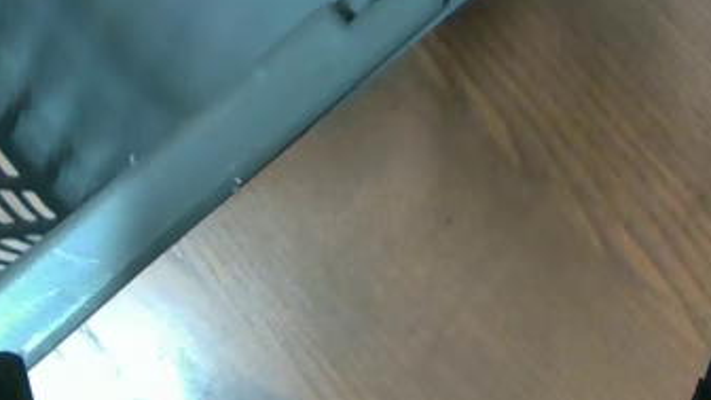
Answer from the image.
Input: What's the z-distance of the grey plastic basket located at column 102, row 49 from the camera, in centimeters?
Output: 38.1
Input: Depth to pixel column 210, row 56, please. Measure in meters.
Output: 0.386
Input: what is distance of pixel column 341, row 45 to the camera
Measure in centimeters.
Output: 13.3
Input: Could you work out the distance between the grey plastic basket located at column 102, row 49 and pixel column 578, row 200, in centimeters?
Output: 29.4
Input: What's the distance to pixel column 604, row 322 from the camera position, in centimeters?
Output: 41.7
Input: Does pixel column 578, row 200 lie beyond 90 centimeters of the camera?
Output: No
